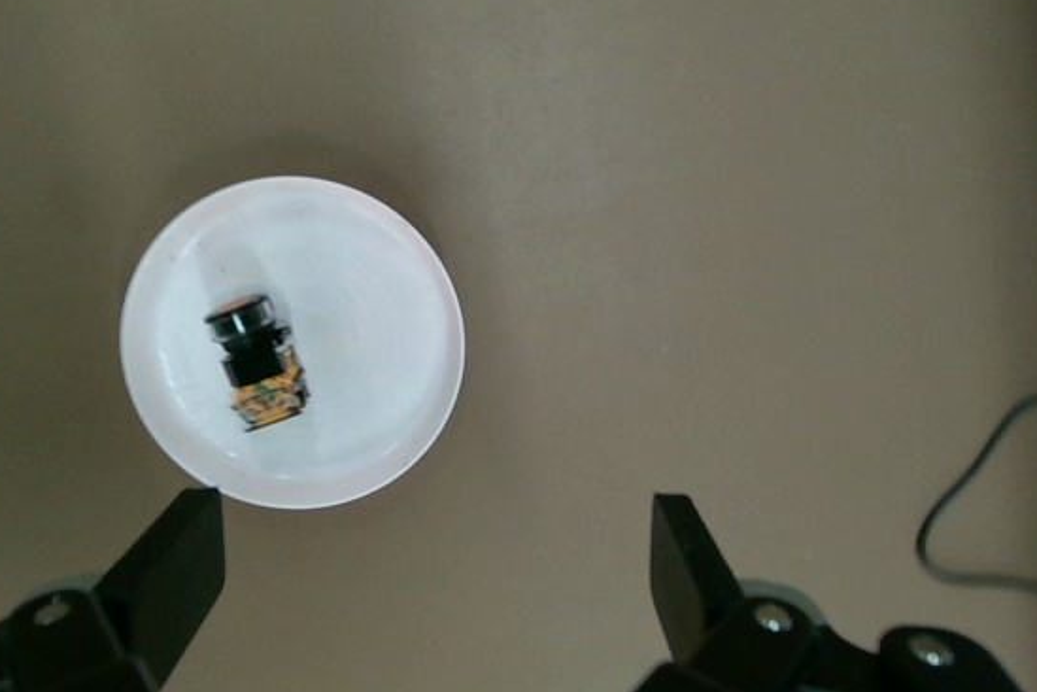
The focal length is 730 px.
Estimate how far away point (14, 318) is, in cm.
40.5
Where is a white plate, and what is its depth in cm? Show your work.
Location: (363, 290)
Opposite edges: (121, 343), (463, 343)
Apparent span = 463 − 121 = 342 px
Real span ≈ 18.7 cm
Depth = focal length × real span / apparent span = 730 × 18.7 / 342 = 39.9 cm
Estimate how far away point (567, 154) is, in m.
0.41
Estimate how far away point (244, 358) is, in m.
0.38
